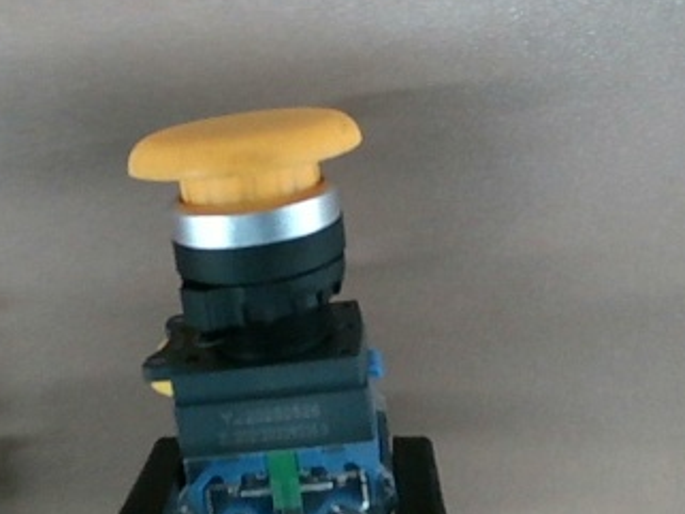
Along the camera's viewing axis, pixel <312, 455> is 143 millimetres out.
The distance between the lens and pixel <73, 259> is 186 millimetres.
Between pixel <376, 163> and pixel <152, 480>, the one closer to the camera is pixel <152, 480>.
The camera sees pixel <293, 225> at a depth of 136 millimetres.
Pixel <444, 7> and pixel <293, 225> are 65 millimetres apart.
